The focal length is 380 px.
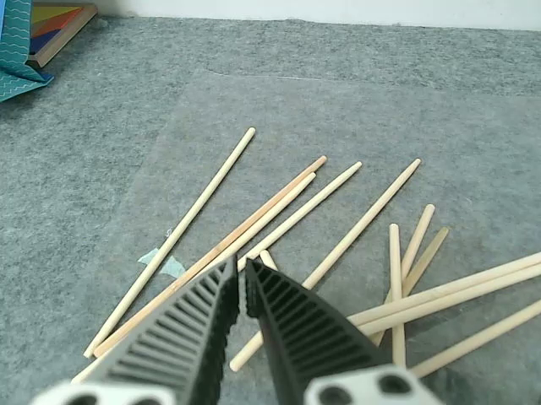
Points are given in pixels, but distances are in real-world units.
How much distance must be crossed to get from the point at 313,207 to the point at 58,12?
37.6 cm

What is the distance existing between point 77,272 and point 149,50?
249 mm

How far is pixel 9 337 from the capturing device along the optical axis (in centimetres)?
21.2

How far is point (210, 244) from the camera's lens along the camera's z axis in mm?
242

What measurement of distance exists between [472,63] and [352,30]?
0.117 m

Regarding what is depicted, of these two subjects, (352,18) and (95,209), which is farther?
(352,18)

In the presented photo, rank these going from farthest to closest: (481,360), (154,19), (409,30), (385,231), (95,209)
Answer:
(154,19) > (409,30) > (95,209) > (385,231) > (481,360)

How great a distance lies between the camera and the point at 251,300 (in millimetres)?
119

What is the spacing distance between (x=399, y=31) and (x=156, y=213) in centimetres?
29.7

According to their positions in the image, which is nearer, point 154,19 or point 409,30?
point 409,30

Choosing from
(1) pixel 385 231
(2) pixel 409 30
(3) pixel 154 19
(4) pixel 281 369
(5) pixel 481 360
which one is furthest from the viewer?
(3) pixel 154 19

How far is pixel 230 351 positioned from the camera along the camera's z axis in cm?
20.1

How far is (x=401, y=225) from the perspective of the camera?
242 mm

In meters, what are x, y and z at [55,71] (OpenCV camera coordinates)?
(-0.208, -0.128, 0.372)

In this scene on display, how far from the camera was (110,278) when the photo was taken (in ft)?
0.757

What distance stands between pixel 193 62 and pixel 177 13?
0.309 ft

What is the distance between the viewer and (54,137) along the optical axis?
313 millimetres

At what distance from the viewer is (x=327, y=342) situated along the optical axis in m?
0.088

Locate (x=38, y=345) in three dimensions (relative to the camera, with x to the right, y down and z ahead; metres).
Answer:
(-0.126, 0.078, 0.209)

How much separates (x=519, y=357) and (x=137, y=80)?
0.353 meters

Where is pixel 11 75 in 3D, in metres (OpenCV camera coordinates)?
(-0.224, -0.111, 0.331)

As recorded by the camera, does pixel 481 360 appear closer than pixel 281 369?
No

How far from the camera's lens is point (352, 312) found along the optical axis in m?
0.210
